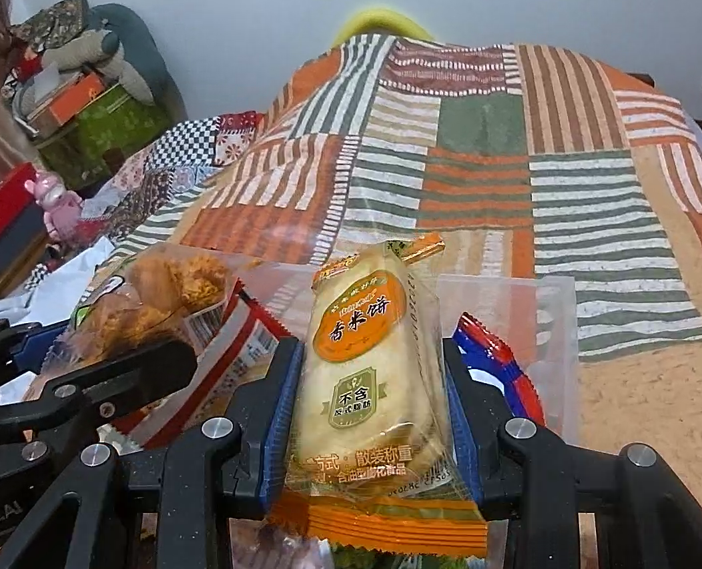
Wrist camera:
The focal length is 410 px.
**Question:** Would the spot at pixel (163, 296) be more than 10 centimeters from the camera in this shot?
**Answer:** Yep.

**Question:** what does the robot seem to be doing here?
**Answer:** handling a packaged snack at a plastic bin

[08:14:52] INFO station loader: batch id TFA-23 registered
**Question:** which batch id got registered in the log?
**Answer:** the batch id registered was TFA-23.

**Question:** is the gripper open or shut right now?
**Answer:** it's partly open, with its jaws on either side of a wrapped snack.

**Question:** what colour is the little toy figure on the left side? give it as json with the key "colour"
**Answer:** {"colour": "pink"}

